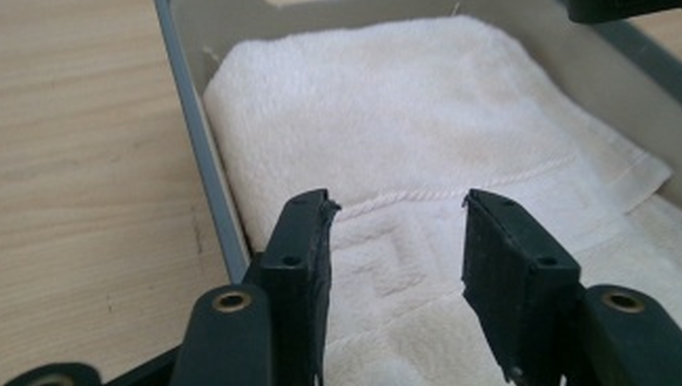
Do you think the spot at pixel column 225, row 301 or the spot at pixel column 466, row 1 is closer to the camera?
Looks like the spot at pixel column 225, row 301.
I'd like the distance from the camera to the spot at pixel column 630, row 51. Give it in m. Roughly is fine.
0.20 metres, roughly.
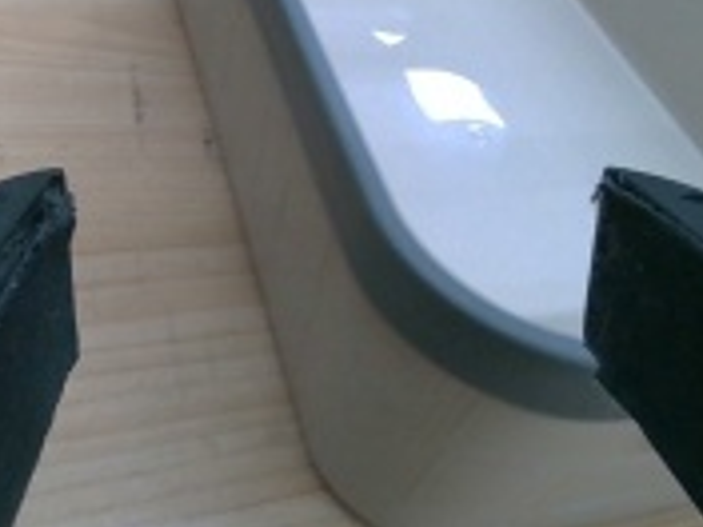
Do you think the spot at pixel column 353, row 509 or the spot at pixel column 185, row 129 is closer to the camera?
Looks like the spot at pixel column 353, row 509.
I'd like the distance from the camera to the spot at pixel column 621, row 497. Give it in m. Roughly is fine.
0.20 metres, roughly.
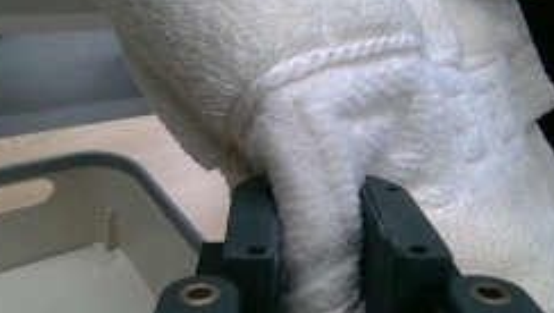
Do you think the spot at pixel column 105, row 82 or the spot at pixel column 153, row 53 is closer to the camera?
Looks like the spot at pixel column 153, row 53.
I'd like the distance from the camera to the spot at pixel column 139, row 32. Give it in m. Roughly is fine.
0.10 metres, roughly.
